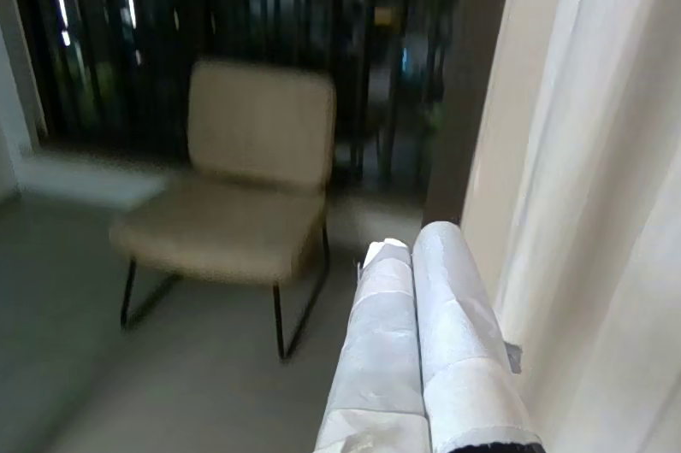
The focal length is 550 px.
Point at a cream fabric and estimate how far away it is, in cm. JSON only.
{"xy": [259, 106], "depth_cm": 186.5}
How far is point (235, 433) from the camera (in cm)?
150.6
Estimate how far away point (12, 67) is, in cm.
212.8
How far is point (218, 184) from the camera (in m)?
1.946
